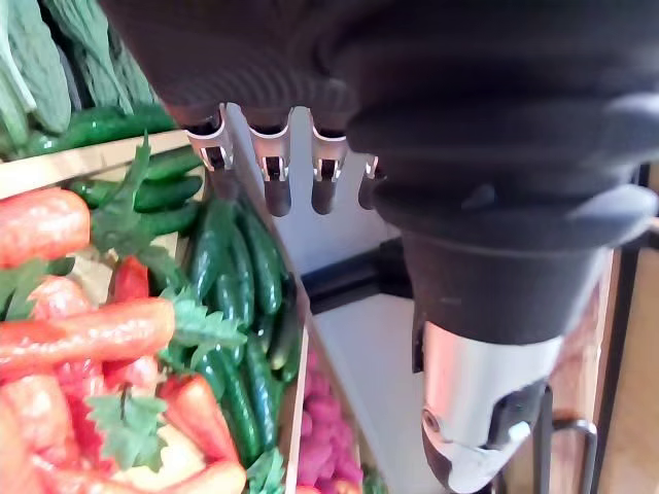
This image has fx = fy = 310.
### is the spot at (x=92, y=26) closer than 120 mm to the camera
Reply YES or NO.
NO

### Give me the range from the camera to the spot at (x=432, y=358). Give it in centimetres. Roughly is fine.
Close to 10 cm.

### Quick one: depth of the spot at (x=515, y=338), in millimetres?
Its depth is about 81 mm.

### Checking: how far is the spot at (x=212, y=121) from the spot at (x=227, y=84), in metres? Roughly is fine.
Just about 0.04 m.

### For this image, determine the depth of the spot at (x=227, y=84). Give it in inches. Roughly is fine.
Approximately 3 in.

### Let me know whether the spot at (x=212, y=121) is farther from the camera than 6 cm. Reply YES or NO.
YES

